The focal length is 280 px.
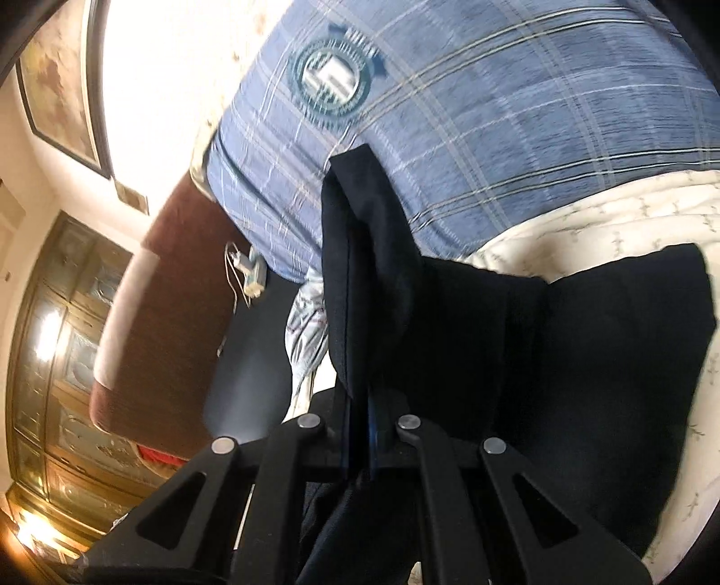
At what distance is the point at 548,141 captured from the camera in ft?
0.707

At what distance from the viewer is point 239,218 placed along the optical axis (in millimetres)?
655

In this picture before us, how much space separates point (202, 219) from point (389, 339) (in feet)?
2.811

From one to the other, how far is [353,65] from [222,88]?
60.4 centimetres

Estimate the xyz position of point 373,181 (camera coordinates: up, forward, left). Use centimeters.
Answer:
(5.3, 12.1, -0.8)

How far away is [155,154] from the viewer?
34.95 inches

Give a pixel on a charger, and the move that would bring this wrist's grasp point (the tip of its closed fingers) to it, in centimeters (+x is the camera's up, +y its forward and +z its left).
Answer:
[250,270], offset (10.6, 60.0, 29.8)

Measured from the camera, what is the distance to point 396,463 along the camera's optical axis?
0.064 metres

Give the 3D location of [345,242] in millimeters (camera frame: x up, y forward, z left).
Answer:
(23, 116, 5)

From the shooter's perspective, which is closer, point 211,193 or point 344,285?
point 344,285

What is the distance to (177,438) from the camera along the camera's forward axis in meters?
0.614

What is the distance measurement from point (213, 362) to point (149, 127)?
39.30 inches

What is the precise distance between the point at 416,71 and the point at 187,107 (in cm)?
86.4

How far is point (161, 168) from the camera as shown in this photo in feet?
3.179

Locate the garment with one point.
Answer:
[518,360]

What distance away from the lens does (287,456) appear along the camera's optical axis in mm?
61

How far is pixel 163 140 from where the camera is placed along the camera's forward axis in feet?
2.639

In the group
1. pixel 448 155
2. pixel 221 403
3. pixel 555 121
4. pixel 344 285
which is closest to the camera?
pixel 344 285

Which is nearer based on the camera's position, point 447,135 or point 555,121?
point 555,121
